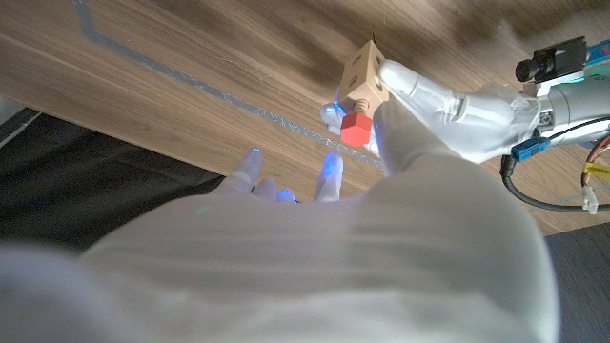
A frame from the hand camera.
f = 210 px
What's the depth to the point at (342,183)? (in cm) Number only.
56.1

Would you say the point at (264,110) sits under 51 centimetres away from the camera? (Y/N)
Y

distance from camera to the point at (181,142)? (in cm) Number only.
48.6

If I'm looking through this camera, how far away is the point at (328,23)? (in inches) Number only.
11.0

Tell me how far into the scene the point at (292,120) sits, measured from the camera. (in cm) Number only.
41.3

